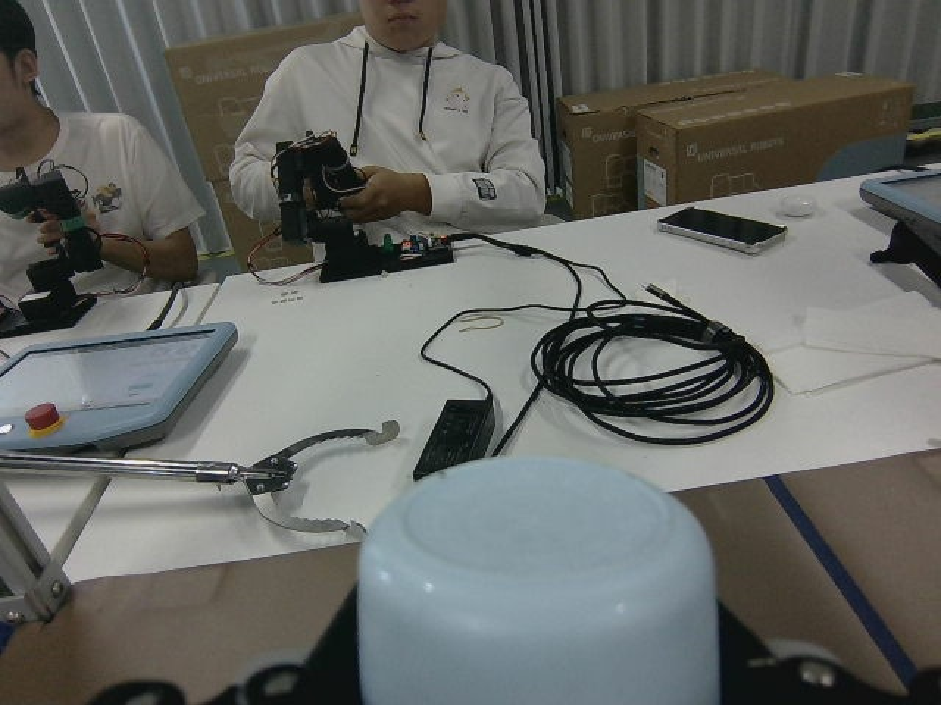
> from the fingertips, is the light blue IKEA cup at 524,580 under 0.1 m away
yes
